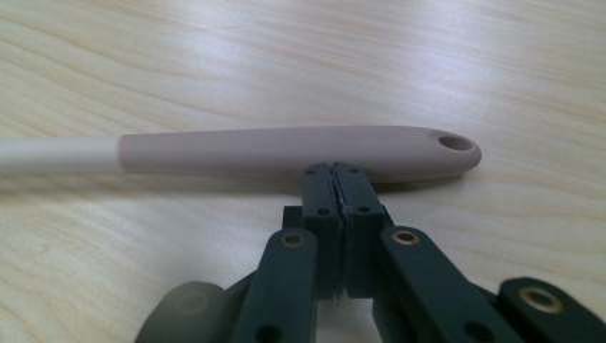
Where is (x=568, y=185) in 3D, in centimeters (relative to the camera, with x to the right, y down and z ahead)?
(10.1, 0.5, 11.6)

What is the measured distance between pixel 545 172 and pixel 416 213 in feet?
0.185

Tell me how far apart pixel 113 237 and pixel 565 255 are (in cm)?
15.1

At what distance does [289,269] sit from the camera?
6.1 cm

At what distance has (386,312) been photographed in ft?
0.228

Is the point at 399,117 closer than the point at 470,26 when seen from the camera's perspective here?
Yes

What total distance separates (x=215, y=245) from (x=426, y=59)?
13.1 centimetres

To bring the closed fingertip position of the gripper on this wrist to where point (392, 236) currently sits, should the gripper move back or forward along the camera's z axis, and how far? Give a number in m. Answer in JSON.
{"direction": "back", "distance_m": 0.041}

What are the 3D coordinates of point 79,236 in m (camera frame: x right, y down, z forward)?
(-0.075, 0.022, 0.104)

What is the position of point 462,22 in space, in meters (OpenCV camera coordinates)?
(0.088, -0.082, 0.168)

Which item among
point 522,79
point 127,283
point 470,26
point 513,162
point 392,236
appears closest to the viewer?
point 392,236

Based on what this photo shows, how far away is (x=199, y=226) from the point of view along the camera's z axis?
0.348ft

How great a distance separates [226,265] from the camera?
0.325ft

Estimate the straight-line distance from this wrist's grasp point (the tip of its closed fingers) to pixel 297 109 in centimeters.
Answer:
4.3

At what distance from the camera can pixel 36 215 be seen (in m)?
0.108

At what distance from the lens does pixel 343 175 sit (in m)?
0.087

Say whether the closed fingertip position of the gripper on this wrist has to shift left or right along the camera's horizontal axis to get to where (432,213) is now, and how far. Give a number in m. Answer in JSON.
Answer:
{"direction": "right", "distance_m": 0.037}

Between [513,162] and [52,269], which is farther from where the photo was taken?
[513,162]

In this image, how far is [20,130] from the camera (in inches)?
5.00

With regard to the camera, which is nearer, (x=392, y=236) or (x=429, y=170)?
(x=392, y=236)

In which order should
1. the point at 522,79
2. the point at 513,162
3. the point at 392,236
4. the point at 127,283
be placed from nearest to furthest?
the point at 392,236 → the point at 127,283 → the point at 513,162 → the point at 522,79

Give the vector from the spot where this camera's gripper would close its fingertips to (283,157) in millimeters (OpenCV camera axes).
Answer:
(-15, -13, -13)

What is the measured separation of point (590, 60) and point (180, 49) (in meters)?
0.204

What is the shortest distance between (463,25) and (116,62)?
0.593ft

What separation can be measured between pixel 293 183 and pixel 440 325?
0.072 m

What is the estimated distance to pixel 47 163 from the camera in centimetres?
10.5

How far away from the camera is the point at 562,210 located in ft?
0.362
